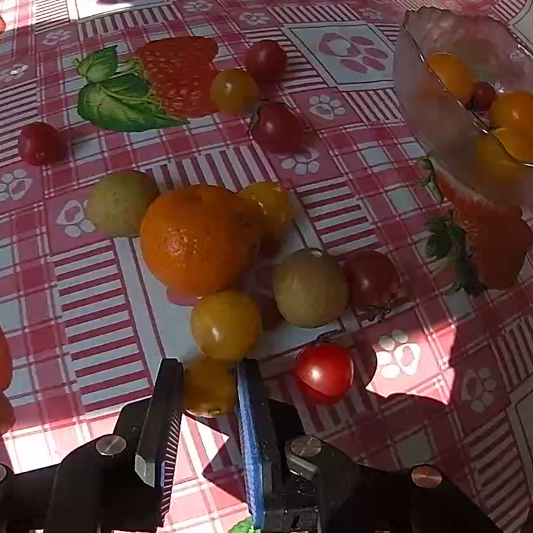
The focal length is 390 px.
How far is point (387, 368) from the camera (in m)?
0.131
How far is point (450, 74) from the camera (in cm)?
16.1
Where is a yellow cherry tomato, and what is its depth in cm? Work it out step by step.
Location: (225, 323)
Endpoints: (191, 335), (260, 318)
Apparent span = √((260 - 191)² + (335 - 318)²) = 71 px
Real span ≈ 2.2 cm
Distance = focal length · real span / apparent span = 390 · 2.2 / 71 = 12.1 cm
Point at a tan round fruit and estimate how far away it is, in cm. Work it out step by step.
Location: (122, 196)
Endpoints: (103, 233), (136, 171)
Apparent span = √((136 - 103)² + (233 - 171)²) = 70 px
Real span ≈ 2.5 cm
Distance = focal length · real span / apparent span = 390 · 2.5 / 70 = 13.9 cm
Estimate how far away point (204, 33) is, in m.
0.210
